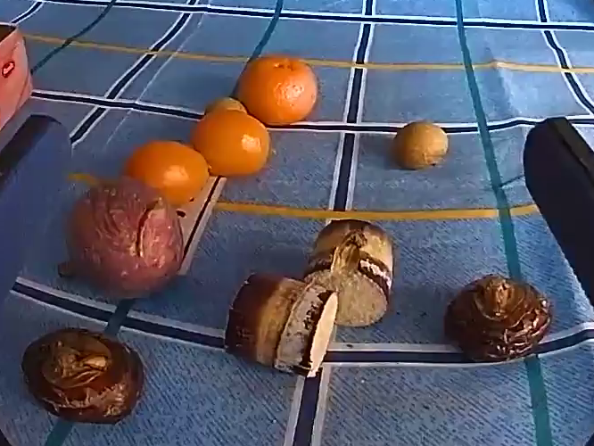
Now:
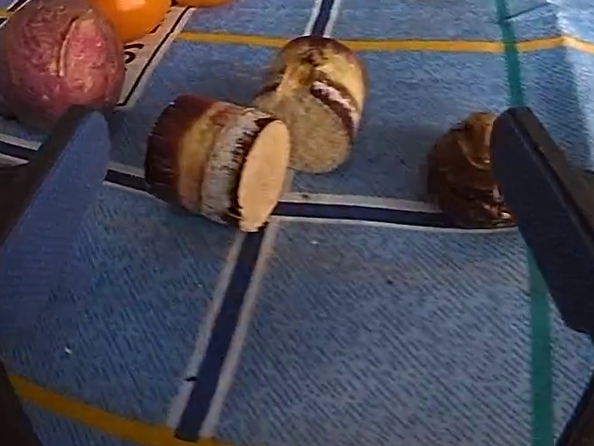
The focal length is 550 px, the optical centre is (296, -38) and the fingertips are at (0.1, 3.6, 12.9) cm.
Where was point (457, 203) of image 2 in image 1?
[474, 345]
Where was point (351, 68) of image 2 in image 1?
[385, 245]
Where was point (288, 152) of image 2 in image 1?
[335, 312]
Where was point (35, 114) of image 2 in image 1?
[110, 284]
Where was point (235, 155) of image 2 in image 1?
[306, 324]
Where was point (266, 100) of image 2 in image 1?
[319, 275]
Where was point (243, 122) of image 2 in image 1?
[309, 297]
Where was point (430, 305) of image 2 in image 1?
[458, 421]
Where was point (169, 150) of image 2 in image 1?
[249, 321]
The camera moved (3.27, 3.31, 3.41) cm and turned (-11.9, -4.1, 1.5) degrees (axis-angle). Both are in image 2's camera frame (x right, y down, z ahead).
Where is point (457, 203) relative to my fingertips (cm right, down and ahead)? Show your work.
Match in image 1: (474, 345)
Lens distortion: too large to triangulate
Depth ≈ 13.3 cm
Right of the camera ≈ 4.3 cm
Down from the camera ≈ 6.5 cm
From the fingertips = (right, down, depth) − fingertips = (4.3, 6.5, 13.3) − (0.1, 3.6, 12.9) = (4.2, 2.9, 0.4) cm
Between the fingers? no
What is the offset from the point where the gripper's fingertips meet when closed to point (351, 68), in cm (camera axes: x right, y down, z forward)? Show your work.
Match in image 1: (385, 245)
Lens distortion: too large to triangulate
Depth ≈ 16.7 cm
Right of the camera = (x − centre x) × depth ÷ focal length = (351 − 296) × 16.7 ÷ 550 = 1.7 cm
Down from the camera = (y − centre y) × depth ÷ focal length = (68 − (-38)) × 16.7 ÷ 550 = 3.2 cm
From the fingertips = (right, down, depth) − fingertips = (1.7, 3.2, 16.7) − (0.1, 3.6, 12.9) = (1.6, -0.4, 3.8) cm
Between the fingers? no
